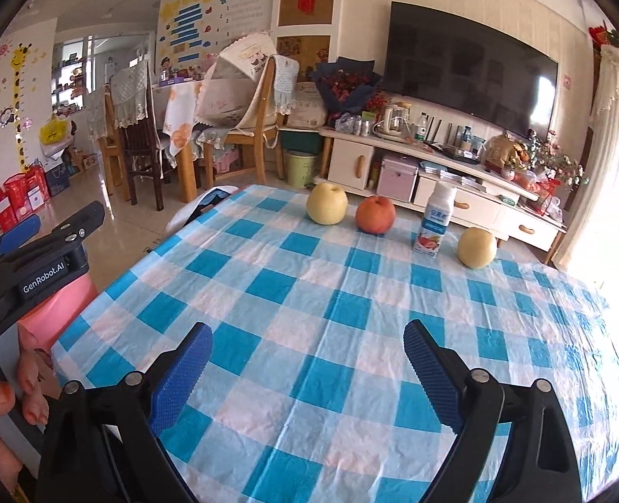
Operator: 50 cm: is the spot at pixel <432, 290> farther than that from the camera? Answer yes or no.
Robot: No
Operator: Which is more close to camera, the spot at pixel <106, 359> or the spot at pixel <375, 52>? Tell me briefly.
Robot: Looks like the spot at pixel <106, 359>.
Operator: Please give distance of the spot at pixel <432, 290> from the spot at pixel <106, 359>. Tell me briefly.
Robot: ~47.0 cm
